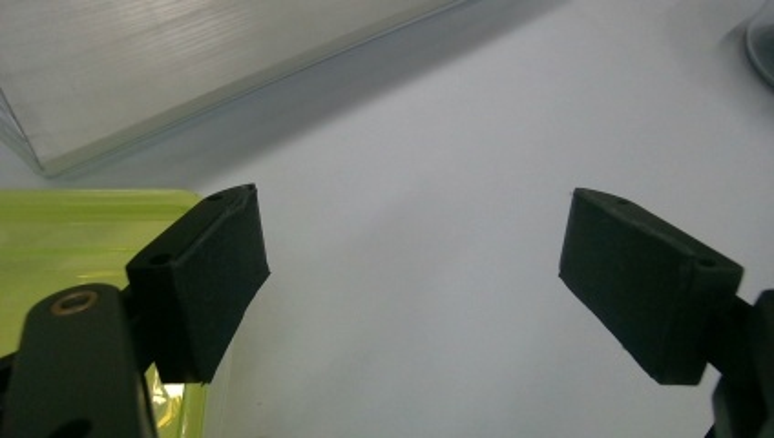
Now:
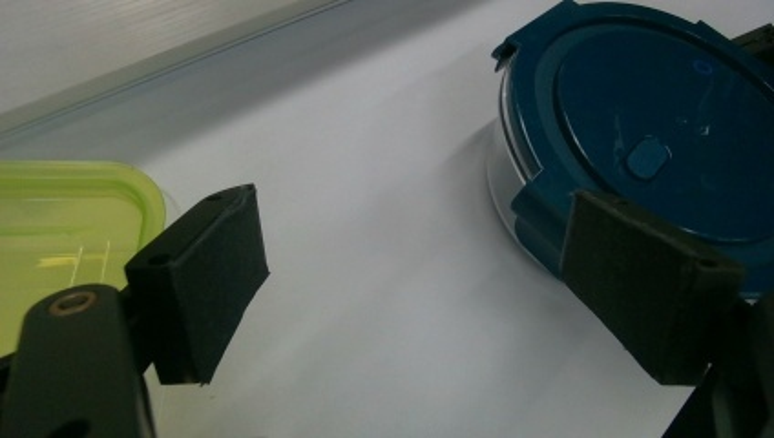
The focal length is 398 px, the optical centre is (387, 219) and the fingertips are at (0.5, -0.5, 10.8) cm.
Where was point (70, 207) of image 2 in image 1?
[137, 228]
